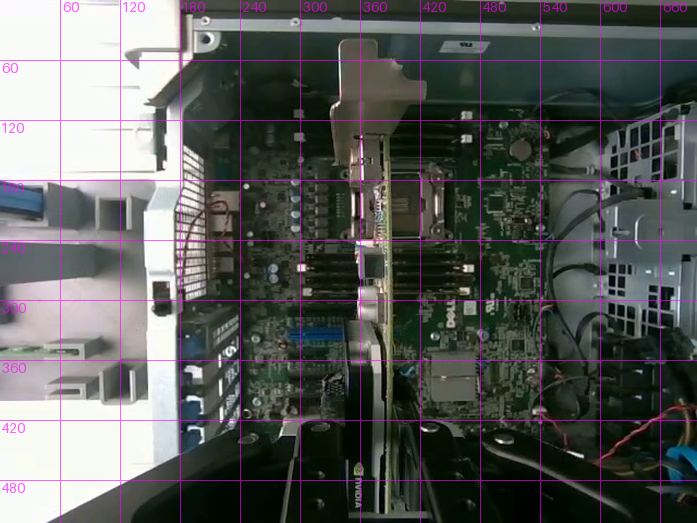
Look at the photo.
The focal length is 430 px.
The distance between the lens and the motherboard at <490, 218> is 39.6 cm.
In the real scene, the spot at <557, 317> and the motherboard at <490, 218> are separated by 11.7 cm, point to point.
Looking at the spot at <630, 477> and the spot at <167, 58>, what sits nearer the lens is the spot at <167, 58>.
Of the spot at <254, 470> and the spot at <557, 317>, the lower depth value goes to the spot at <254, 470>.
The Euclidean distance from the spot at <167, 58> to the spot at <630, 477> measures 42.1 cm.
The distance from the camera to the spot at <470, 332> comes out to 39.9 cm.
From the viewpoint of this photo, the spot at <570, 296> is 41.4 cm away.
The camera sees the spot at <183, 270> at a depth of 27.9 cm.
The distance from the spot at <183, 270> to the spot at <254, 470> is 20.9 cm.
